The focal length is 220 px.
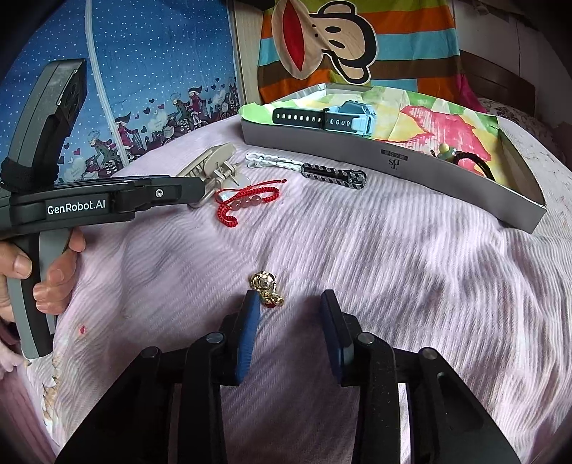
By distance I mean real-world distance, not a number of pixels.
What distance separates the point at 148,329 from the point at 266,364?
0.067 meters

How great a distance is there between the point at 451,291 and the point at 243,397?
0.116 metres

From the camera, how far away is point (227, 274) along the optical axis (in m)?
0.127

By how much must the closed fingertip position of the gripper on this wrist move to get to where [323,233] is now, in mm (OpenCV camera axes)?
(22, -41, 10)

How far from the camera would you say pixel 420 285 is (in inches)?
3.97

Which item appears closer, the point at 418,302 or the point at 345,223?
the point at 418,302

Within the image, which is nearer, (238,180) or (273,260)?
(273,260)

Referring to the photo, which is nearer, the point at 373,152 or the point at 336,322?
the point at 336,322

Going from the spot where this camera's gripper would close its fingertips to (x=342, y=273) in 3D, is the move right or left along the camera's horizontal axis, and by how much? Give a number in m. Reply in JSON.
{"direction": "right", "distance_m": 0.030}

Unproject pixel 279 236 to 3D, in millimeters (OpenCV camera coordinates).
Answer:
(-6, -3, 144)

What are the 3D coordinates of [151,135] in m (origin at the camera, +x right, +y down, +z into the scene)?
(-0.531, -0.411, 0.661)

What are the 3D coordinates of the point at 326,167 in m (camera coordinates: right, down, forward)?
(0.032, -0.062, 0.176)

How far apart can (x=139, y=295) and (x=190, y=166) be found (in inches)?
4.69

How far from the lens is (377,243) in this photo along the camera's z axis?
0.125 metres

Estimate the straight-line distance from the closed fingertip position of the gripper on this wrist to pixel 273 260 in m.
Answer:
0.027

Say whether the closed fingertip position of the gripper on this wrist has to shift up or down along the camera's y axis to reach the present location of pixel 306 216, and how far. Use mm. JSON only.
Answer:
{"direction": "up", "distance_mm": 54}

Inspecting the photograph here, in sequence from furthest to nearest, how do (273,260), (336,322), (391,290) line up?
1. (273,260)
2. (391,290)
3. (336,322)

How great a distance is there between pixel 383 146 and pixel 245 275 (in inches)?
5.69

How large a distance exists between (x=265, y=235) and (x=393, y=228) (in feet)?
0.274

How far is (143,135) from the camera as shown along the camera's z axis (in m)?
0.631

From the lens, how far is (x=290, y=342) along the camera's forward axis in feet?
0.330

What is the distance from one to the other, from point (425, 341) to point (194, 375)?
3.90 inches

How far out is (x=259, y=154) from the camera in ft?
0.660

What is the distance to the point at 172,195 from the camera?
0.124 meters

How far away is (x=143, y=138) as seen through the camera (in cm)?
63.4

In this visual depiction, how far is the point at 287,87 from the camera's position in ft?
3.508

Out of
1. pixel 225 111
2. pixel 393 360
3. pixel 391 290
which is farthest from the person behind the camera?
pixel 225 111
